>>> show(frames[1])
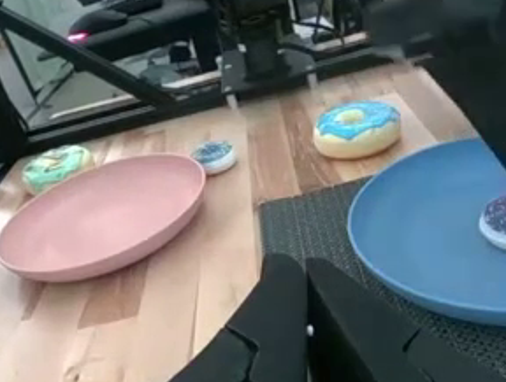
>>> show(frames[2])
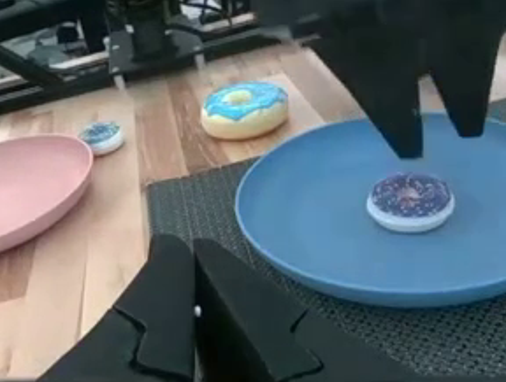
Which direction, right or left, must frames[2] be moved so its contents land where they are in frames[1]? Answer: Right
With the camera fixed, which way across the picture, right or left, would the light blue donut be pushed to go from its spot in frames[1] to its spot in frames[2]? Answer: Left
